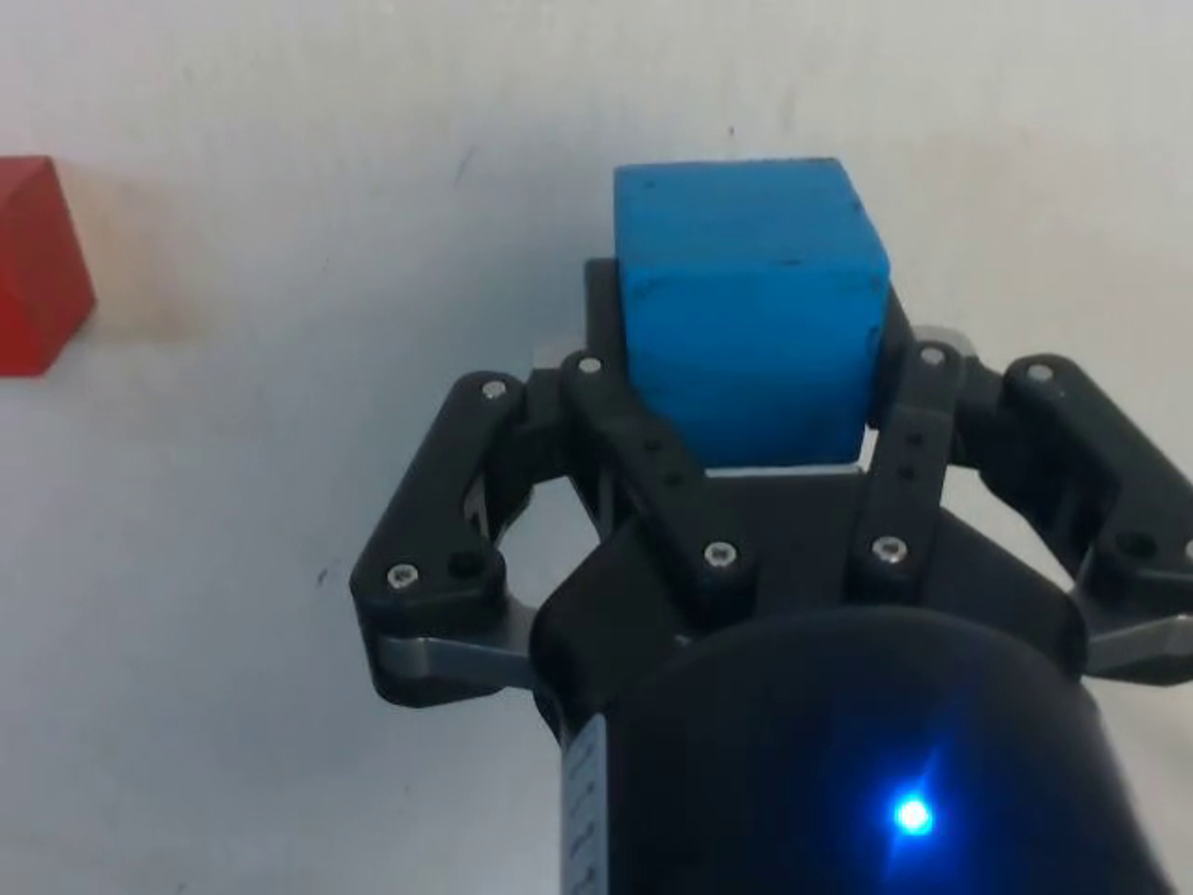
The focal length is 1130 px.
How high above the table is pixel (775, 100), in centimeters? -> 0.0 cm
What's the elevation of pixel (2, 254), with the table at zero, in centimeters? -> 4.7 cm
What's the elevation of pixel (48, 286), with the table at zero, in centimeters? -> 2.9 cm
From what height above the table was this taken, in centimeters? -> 34.3 cm
